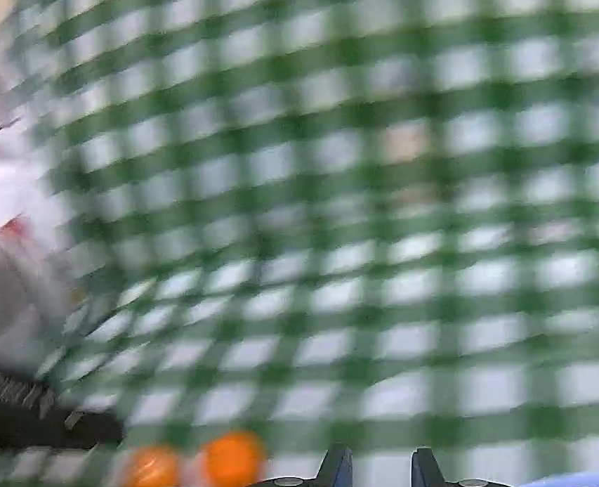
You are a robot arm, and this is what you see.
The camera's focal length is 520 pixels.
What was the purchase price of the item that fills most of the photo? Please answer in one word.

Unknown

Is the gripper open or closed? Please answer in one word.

Open

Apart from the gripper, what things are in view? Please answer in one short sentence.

A green and white checked cloth, two round orange objects, a dark object at the lower left, a pale blue object at the lower right and some blurred whitish material at the left are in view.

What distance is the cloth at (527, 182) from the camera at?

0.445 m.

